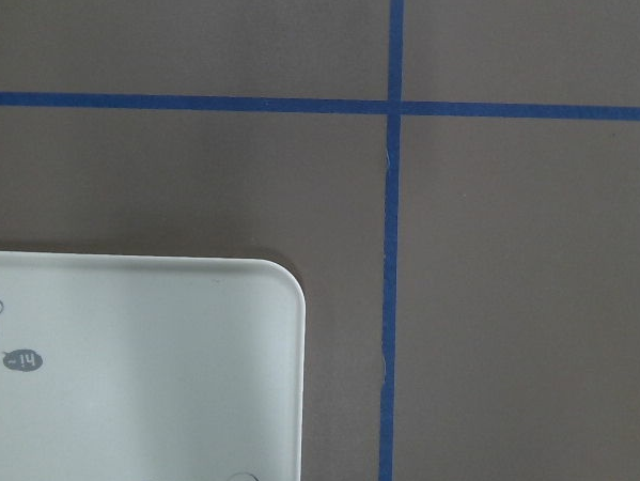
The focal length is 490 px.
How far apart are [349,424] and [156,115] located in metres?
0.267

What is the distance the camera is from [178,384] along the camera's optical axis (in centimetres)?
36.0

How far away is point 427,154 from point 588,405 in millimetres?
224

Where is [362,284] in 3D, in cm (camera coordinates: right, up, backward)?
(3.1, -3.3, -36.3)

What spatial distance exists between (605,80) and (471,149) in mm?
110

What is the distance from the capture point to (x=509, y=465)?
37.3 centimetres

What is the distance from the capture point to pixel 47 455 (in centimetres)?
35.9

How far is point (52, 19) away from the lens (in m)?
0.347

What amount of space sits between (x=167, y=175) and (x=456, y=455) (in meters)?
0.298

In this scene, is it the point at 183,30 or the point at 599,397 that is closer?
the point at 183,30

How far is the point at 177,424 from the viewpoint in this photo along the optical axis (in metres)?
0.361

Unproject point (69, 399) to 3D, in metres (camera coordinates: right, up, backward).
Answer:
(-0.183, -0.116, -0.358)

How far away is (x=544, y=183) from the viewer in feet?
1.195

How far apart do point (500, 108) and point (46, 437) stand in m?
0.410

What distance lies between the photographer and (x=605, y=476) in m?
0.376

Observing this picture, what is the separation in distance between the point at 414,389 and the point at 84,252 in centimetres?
26.1

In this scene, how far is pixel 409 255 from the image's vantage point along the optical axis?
364 millimetres

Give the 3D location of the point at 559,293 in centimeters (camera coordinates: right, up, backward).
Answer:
(17.7, -3.9, -36.9)

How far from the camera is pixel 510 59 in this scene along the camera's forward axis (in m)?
0.359
